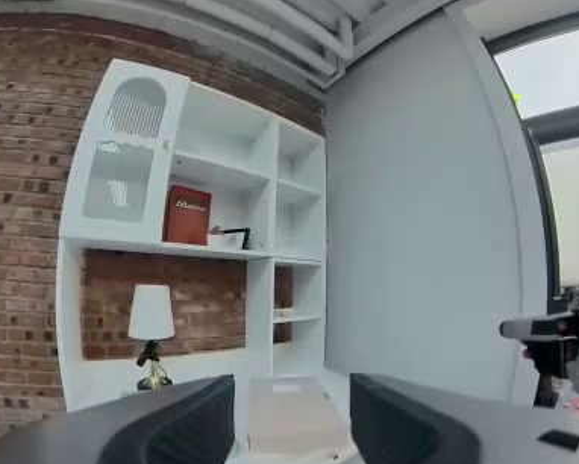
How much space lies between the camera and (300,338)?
1083mm

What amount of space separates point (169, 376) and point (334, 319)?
0.993 metres

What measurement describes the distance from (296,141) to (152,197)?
0.798 metres

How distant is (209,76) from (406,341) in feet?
5.993

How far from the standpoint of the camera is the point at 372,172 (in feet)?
4.400

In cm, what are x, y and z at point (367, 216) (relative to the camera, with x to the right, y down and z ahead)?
(45.9, -10.0, 131.7)

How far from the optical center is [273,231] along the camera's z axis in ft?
3.029

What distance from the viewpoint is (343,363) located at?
1.237 meters

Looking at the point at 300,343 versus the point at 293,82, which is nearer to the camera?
the point at 300,343

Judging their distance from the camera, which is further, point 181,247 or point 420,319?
point 420,319

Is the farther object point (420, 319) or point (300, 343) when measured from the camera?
point (300, 343)

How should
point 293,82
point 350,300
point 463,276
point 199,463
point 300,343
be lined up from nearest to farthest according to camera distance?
point 199,463 < point 463,276 < point 300,343 < point 350,300 < point 293,82

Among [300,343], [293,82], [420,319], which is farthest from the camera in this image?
[293,82]

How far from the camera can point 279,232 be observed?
123.5 cm

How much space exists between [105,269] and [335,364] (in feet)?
4.449

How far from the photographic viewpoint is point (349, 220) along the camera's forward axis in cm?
142.1

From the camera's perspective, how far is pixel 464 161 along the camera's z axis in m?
0.923

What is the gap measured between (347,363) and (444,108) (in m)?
1.548

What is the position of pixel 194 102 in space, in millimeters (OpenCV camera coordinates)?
(-400, -561, 897)

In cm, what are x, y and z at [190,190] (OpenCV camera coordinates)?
(-41.0, -17.9, 91.6)

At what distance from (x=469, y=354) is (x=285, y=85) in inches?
77.23

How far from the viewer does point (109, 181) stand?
60.0 centimetres

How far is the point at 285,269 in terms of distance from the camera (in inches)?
50.96
